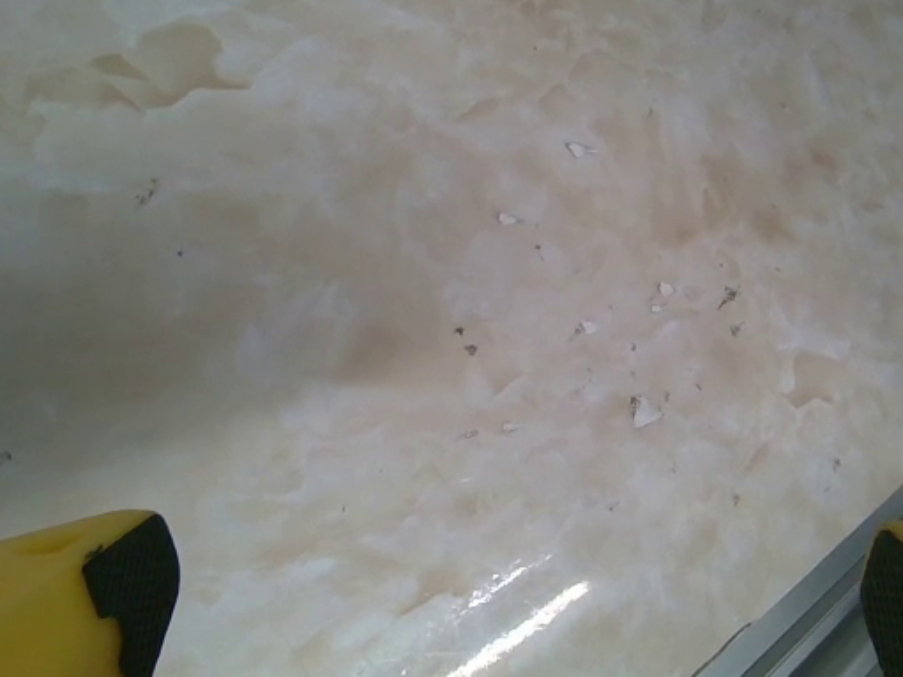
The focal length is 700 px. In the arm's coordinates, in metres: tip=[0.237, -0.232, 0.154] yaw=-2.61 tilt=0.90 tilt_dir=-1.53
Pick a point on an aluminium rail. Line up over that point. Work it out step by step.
Aluminium rail: pixel (808, 619)
Going straight down, the gripper lands at: (279, 528)
Error right in the image ≈ 0.234 m
Error up in the image ≈ -0.039 m
Image right, in the arm's axes = (cos(yaw), sin(yaw)) = (cos(-2.61), sin(-2.61)) = (-0.862, -0.507)
Image up, in the arm's axes = (-sin(yaw), cos(yaw)) = (0.507, -0.862)
Move = error right · image right + error up · image up = 0.234 · (-0.862, -0.507) + (-0.039) · (0.507, -0.862) = (-0.221, -0.085) m
Goal = tip + move = (0.237, -0.232) + (-0.221, -0.085) = (0.016, -0.317) m
Distance to move = √((-0.221)² + (-0.085)²) = 0.237 m
Lined up already (within 0.02 m)? 0.237 ≥ 0.02, so no
